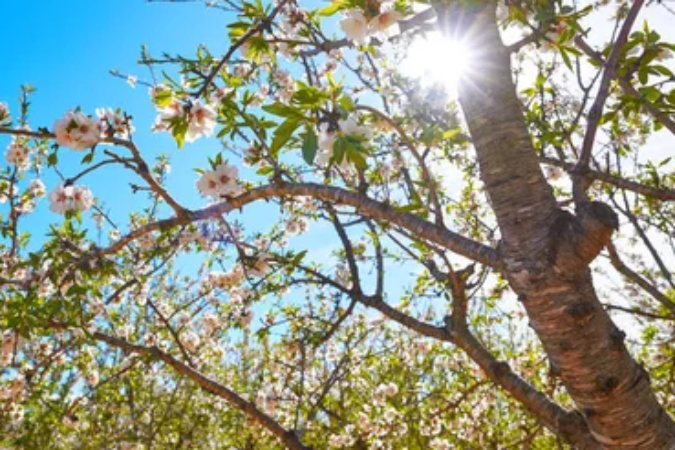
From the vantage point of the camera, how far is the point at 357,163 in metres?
1.44

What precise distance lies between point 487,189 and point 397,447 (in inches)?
426

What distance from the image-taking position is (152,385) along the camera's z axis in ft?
35.3

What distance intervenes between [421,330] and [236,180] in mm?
1131

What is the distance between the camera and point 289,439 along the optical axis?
2.89 m

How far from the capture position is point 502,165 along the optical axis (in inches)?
59.1

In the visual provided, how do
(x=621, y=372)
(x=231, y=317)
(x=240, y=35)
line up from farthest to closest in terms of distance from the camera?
1. (x=231, y=317)
2. (x=240, y=35)
3. (x=621, y=372)

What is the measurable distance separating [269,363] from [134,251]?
2.56 meters

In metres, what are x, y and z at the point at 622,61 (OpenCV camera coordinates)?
(1.02, -0.60, 1.98)

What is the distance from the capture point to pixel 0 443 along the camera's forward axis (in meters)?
6.17

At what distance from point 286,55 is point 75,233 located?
1.40 metres

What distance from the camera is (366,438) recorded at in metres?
8.64

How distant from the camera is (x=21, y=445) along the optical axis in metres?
4.26

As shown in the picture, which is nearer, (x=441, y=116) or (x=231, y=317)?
(x=441, y=116)

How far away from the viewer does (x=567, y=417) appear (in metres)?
2.14

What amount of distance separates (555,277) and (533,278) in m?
0.05

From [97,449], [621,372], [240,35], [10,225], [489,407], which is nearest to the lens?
[621,372]

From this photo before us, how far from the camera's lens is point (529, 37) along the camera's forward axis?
161 cm

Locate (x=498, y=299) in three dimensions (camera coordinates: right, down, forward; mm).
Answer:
(1175, 531, 4140)

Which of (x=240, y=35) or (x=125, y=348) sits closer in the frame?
(x=240, y=35)

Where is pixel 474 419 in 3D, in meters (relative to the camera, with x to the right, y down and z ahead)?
(2.34, 3.35, 9.88)

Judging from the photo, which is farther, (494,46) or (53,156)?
(53,156)

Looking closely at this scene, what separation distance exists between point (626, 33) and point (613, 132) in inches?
81.0
